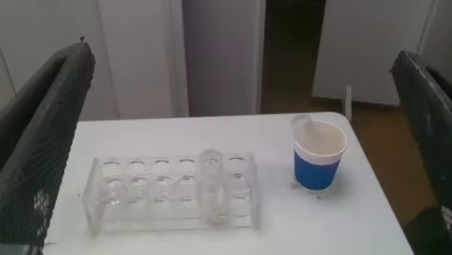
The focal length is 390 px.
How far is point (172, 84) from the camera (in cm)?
126.9
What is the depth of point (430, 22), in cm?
154.9
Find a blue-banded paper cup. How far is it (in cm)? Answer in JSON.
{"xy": [319, 137], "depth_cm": 58.8}
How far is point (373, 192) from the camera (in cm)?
59.9
